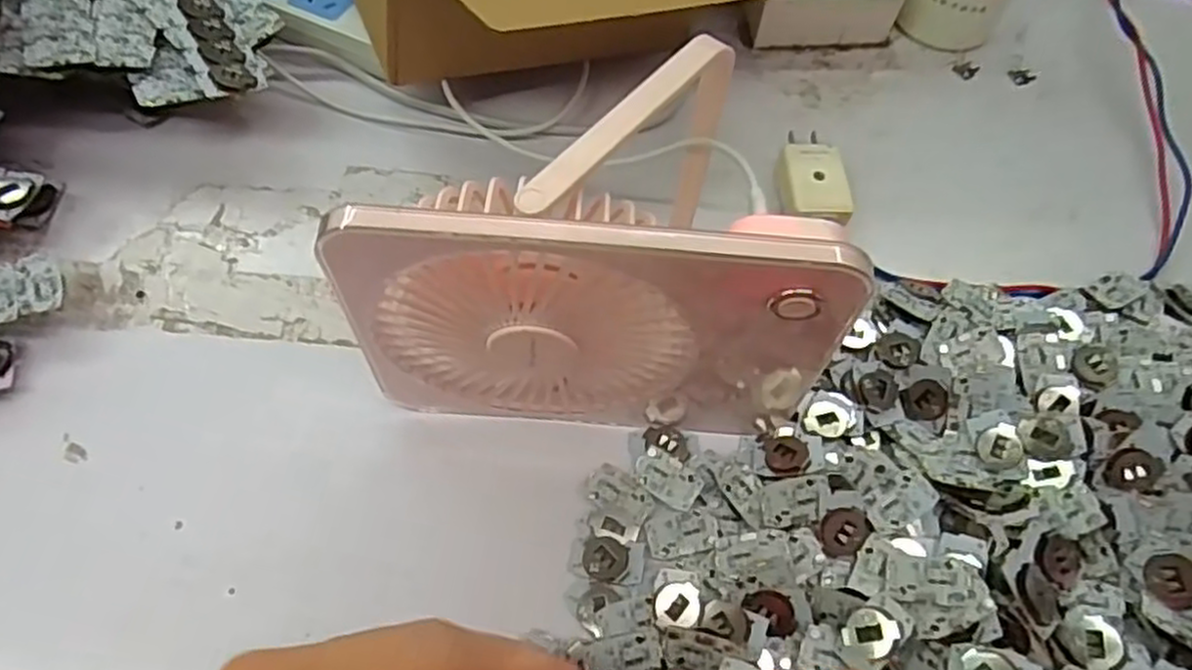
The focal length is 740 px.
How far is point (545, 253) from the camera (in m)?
0.251
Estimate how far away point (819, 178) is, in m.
0.392
